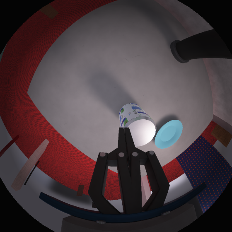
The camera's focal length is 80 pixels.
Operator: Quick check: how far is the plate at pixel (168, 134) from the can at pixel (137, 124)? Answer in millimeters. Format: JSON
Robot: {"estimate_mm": 242}
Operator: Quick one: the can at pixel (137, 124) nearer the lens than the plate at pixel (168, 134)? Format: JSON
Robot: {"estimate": true}
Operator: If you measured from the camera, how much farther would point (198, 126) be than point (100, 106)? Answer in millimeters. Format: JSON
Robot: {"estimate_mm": 46}
